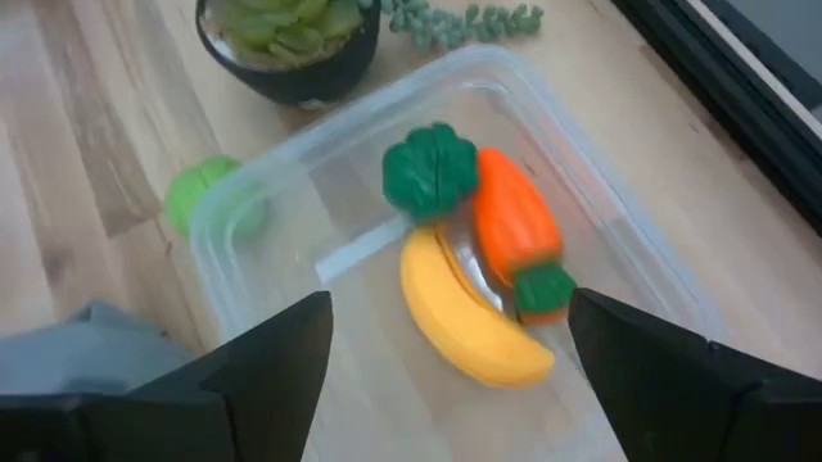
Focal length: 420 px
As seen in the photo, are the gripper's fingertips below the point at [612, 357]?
no

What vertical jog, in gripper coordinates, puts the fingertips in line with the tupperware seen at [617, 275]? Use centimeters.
down: 4.5 cm

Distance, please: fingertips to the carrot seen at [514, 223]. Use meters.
around 0.099 m

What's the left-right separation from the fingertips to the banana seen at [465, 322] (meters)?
right: 0.014 m

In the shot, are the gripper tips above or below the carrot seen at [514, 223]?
below

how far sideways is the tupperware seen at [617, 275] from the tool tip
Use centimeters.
right: 10.0 cm

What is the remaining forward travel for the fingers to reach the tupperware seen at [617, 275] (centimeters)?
around 10.7 cm

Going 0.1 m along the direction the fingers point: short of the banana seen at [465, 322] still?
no

